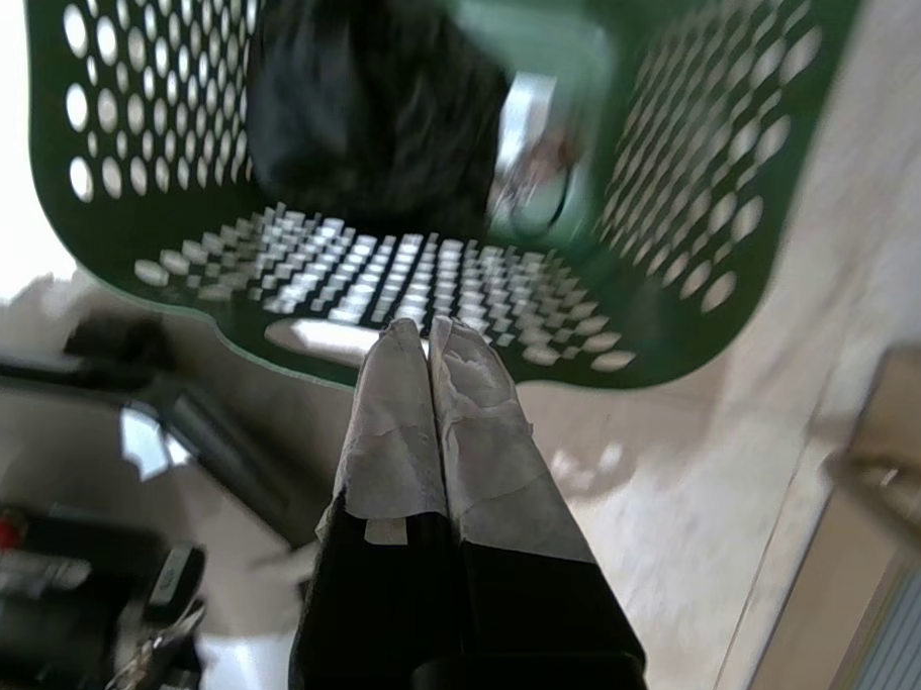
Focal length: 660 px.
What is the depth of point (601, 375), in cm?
35.0
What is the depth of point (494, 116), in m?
0.562
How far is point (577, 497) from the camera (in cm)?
69.7
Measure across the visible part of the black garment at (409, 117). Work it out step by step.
Physical size ≈ 20.9 cm
Opposite edges: (248, 110), (498, 121)
Size in the image = √((498 - 248)² + (121 - 110)²) = 250 px
